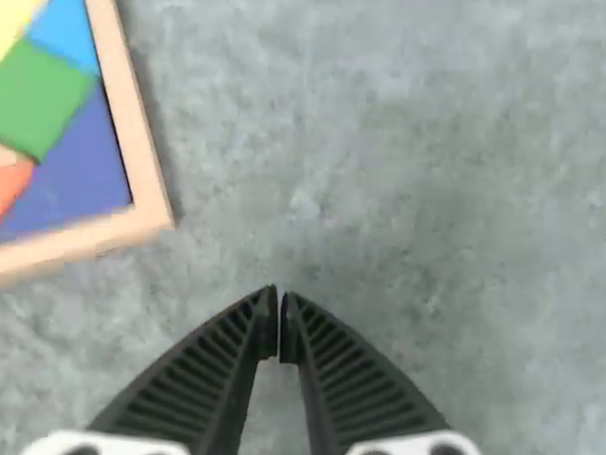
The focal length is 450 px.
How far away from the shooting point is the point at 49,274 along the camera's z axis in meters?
0.15

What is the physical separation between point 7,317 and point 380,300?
126 millimetres

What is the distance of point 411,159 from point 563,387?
0.298ft

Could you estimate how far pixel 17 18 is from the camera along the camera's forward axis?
0.17 meters

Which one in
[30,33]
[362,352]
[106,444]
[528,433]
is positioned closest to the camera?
[106,444]

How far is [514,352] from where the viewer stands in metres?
0.15

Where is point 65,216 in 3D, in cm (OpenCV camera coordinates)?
(-8.1, -0.4, 15.3)

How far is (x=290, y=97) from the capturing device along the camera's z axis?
6.86 inches

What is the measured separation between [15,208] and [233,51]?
0.321 ft

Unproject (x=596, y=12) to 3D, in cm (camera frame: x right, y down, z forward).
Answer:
(12.0, -8.8, 18.4)

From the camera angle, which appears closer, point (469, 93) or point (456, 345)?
point (456, 345)

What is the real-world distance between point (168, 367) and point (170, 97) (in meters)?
0.12

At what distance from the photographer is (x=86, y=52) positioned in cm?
16.8

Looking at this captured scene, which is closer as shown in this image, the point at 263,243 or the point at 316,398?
the point at 316,398

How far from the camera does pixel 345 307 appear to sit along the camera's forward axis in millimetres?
154

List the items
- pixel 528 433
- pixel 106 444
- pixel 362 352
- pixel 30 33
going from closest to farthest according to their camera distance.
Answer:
pixel 106 444, pixel 362 352, pixel 528 433, pixel 30 33

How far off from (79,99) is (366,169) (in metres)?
0.11

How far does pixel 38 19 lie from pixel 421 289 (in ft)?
0.57

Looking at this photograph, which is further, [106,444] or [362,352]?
[362,352]

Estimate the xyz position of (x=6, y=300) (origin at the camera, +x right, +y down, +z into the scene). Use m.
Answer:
(-0.100, 0.025, 0.152)

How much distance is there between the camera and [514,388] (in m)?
0.15

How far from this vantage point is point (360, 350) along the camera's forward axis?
0.10 metres

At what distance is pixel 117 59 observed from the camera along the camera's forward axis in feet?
0.55
